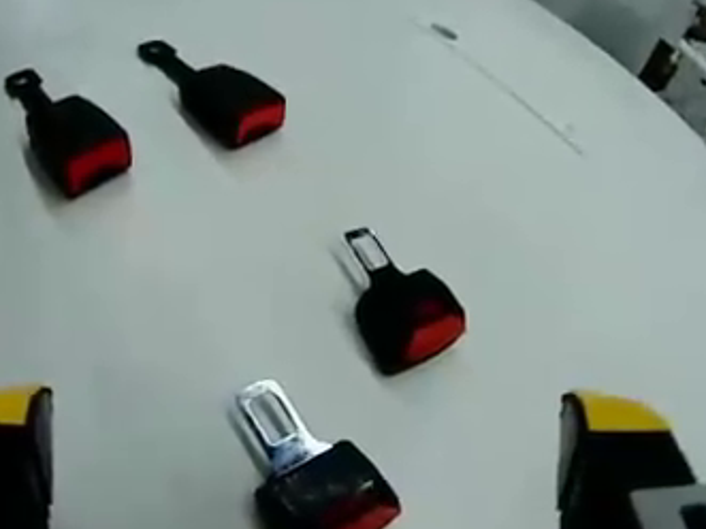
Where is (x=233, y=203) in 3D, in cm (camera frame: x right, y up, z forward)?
(-7.3, 3.7, 26.9)

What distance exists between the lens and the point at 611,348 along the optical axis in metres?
0.311

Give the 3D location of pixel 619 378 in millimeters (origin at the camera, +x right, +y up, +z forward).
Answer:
(206, -93, 297)

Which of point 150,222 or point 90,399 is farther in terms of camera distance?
point 150,222

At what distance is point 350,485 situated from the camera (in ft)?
0.556

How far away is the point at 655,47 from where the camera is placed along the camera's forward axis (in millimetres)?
935

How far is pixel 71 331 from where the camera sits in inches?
7.45

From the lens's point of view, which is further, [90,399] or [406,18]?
[406,18]

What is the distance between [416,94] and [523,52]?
0.336 metres

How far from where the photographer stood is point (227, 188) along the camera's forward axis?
27.4 centimetres

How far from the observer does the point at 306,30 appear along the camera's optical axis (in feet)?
1.419

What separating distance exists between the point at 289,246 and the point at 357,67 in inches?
9.50

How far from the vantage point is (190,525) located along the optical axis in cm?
16.3

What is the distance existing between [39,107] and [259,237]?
0.177 metres

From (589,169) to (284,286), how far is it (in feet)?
1.290

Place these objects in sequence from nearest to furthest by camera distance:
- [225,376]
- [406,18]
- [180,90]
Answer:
[225,376] → [180,90] → [406,18]

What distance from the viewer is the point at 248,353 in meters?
0.219

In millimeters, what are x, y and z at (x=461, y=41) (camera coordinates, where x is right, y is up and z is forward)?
(159, 297, 556)

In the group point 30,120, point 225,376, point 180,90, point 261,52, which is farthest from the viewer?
point 261,52

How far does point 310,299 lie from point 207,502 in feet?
0.399

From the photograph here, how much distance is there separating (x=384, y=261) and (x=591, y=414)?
0.188 m

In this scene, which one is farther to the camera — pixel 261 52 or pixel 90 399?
pixel 261 52

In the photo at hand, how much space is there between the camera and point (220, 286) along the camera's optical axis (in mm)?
235
